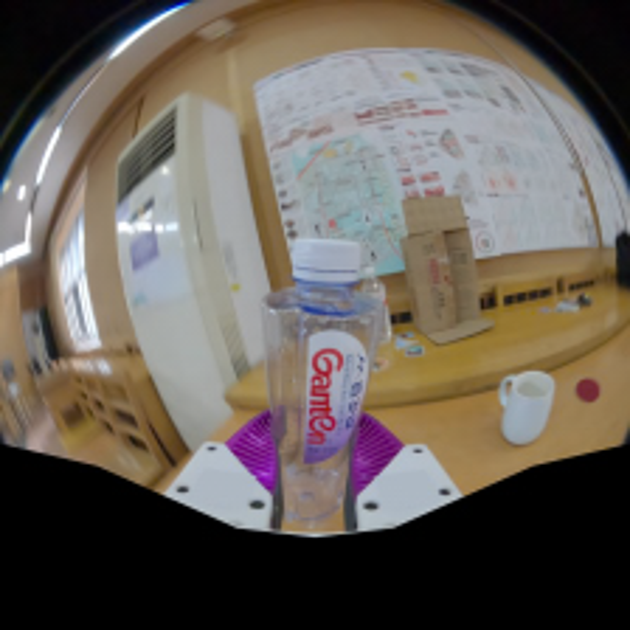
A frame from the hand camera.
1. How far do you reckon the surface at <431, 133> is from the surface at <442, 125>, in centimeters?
8.2cm.
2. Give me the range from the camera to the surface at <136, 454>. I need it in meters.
0.824m.
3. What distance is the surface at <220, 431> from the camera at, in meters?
0.503m.
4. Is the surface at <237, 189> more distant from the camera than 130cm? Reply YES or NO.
NO.
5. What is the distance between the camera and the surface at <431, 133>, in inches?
26.9in.
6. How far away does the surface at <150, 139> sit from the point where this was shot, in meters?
0.601m.
